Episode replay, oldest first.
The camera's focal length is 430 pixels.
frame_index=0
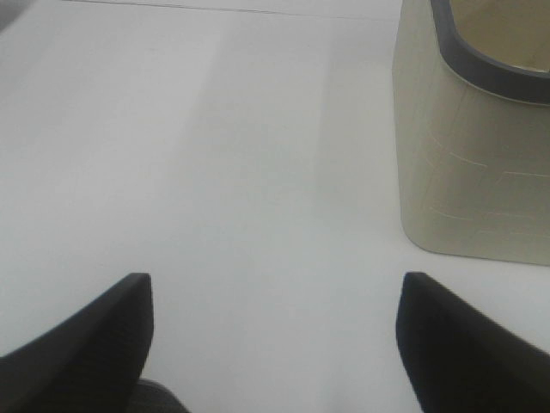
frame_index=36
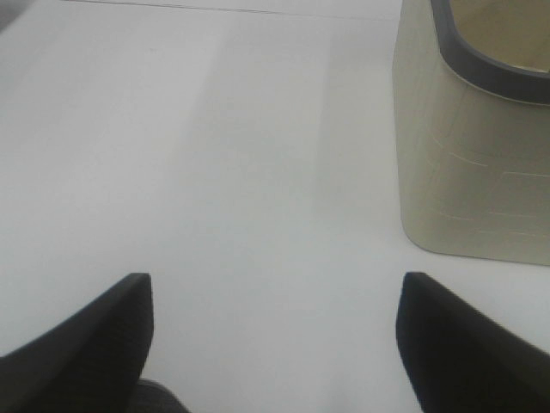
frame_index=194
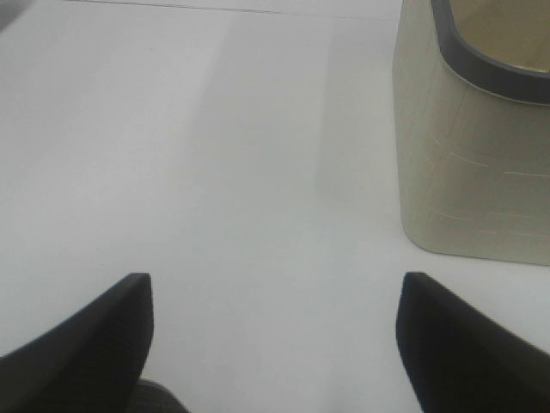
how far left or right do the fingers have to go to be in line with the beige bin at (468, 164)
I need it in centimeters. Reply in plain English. It comes to 13.7 cm right.
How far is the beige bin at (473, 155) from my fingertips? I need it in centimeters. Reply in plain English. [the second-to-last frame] The gap is 22.1 cm.
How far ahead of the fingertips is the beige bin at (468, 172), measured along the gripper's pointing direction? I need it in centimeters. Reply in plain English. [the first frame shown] 18.3 cm in the pointing direction.
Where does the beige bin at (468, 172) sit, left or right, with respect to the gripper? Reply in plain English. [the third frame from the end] It's right for the beige bin at (468, 172).
